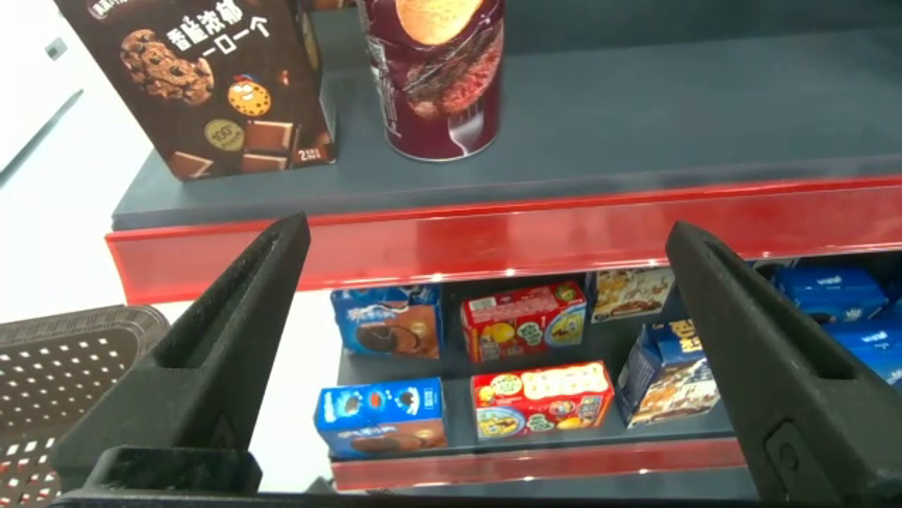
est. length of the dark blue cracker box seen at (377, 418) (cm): 13.5
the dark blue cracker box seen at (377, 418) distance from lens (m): 0.493
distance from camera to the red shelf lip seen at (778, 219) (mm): 237
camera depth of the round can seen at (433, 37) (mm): 201
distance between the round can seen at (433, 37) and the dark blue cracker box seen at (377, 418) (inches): 15.8
